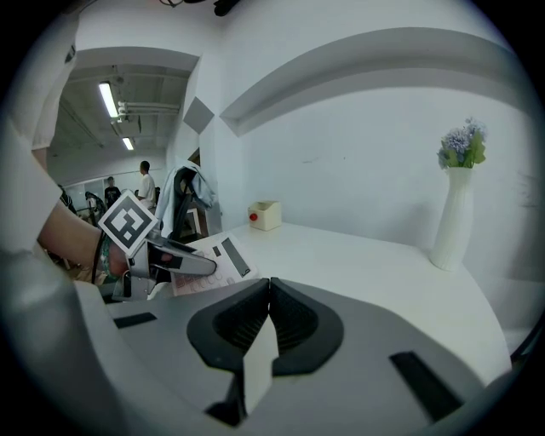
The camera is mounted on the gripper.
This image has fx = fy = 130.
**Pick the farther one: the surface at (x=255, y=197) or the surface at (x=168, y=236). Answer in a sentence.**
The more distant is the surface at (x=255, y=197).

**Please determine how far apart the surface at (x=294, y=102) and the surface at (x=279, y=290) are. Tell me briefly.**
approx 795 mm

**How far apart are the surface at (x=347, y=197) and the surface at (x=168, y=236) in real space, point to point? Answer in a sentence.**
I'd say 791 mm.

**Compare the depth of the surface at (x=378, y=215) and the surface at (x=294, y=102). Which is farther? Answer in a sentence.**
That would be the surface at (x=294, y=102).

